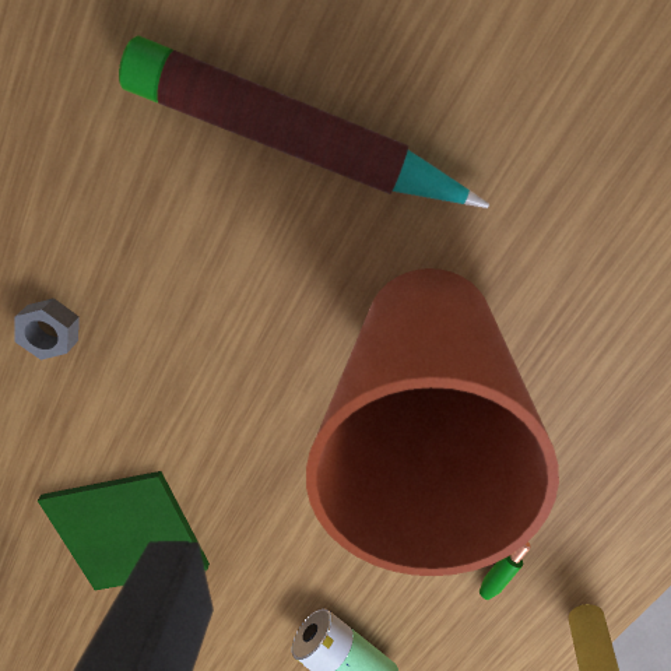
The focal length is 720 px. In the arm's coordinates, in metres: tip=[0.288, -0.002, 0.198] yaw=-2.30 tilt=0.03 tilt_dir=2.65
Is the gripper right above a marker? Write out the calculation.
Marker: at (283, 123)
Spot straight below the gripper: (435, 323)
Offset right in the picture ≈ -0.046 m
Offset up in the picture ≈ 0.056 m
Picture right, in the arm's axes = (cos(yaw), sin(yaw)) = (cos(-2.30), sin(-2.30)) = (-0.666, -0.746)
Picture up, in the arm's axes = (-sin(yaw), cos(yaw)) = (0.746, -0.666)
Move = offset right * picture right + offset up * picture up = -0.046 * (-0.666, -0.746) + 0.056 * (0.746, -0.666) = (0.072, -0.003) m
Goal = tip + move = (0.288, -0.002) + (0.072, -0.003) = (0.360, -0.005) m
Distance to move = sqrt(0.072^2 + (-0.003)^2) = 0.072 m
Lined up (within 0.02 m)? 0.072 >= 0.02, so no
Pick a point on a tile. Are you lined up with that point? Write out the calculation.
Tile: at (116, 524)
Spot straight below the gripper: (435, 323)
Offset right in the picture ≈ -0.145 m
Offset up in the picture ≈ -0.120 m
Picture right, in the arm's axes = (cos(yaw), sin(yaw)) = (cos(-2.30), sin(-2.30)) = (-0.666, -0.746)
Picture up, in the arm's axes = (-sin(yaw), cos(yaw)) = (0.746, -0.666)
Move = offset right * picture right + offset up * picture up = -0.145 * (-0.666, -0.746) + (-0.120) * (0.746, -0.666) = (0.007, 0.188) m
Goal = tip + move = (0.288, -0.002) + (0.007, 0.188) = (0.295, 0.186) m
Distance to move = sqrt(0.007^2 + 0.188^2) = 0.188 m
Lined up (within 0.02 m)? 0.188 >= 0.02, so no
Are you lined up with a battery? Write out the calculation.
Battery: at (336, 646)
Spot straight below the gripper: (435, 323)
Offset right in the picture ≈ -0.050 m
Offset up in the picture ≈ -0.183 m
Picture right, in the arm's axes = (cos(yaw), sin(yaw)) = (cos(-2.30), sin(-2.30)) = (-0.666, -0.746)
Picture up, in the arm's axes = (-sin(yaw), cos(yaw)) = (0.746, -0.666)
Move = offset right * picture right + offset up * picture up = -0.050 * (-0.666, -0.746) + (-0.183) * (0.746, -0.666) = (-0.103, 0.159) m
Goal = tip + move = (0.288, -0.002) + (-0.103, 0.159) = (0.185, 0.157) m
Distance to move = sqrt((-0.103)^2 + 0.159^2) = 0.189 m
Lined up (within 0.02 m)? 0.189 >= 0.02, so no
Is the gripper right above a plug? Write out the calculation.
Plug: at (502, 573)
Spot straight below the gripper: (435, 323)
Offset right in the picture ≈ 0.028 m
Offset up in the picture ≈ -0.150 m
Picture right, in the arm's axes = (cos(yaw), sin(yaw)) = (cos(-2.30), sin(-2.30)) = (-0.666, -0.746)
Picture up, in the arm's axes = (-sin(yaw), cos(yaw)) = (0.746, -0.666)
Move = offset right * picture right + offset up * picture up = 0.028 * (-0.666, -0.746) + (-0.150) * (0.746, -0.666) = (-0.131, 0.079) m
Goal = tip + move = (0.288, -0.002) + (-0.131, 0.079) = (0.157, 0.077) m
Distance to move = sqrt((-0.131)^2 + 0.079^2) = 0.153 m
Lined up (within 0.02 m)? 0.153 >= 0.02, so no
